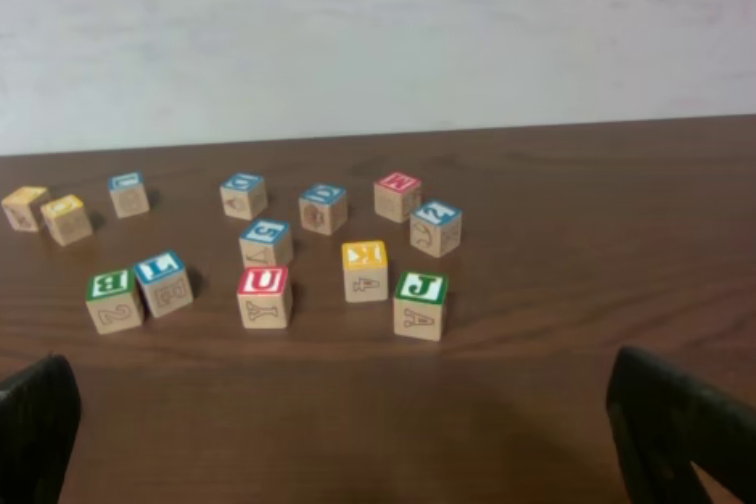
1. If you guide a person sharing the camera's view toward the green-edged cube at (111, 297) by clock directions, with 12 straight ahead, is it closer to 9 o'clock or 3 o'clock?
9 o'clock
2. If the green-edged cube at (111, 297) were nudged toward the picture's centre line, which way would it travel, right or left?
right
